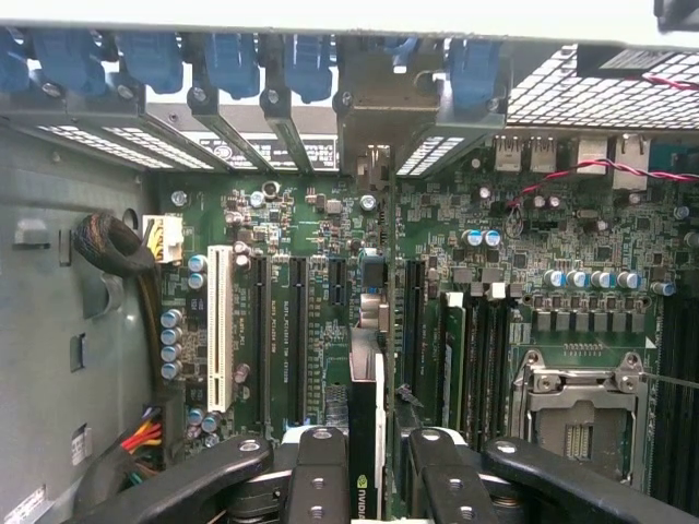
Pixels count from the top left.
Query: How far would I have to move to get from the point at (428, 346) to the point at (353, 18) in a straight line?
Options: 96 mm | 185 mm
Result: 185 mm
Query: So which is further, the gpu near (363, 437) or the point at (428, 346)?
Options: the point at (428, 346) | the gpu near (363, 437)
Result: the point at (428, 346)
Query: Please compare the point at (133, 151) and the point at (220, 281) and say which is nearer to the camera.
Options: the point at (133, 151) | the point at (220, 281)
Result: the point at (133, 151)
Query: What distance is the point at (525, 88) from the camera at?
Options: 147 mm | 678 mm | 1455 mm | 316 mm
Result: 147 mm
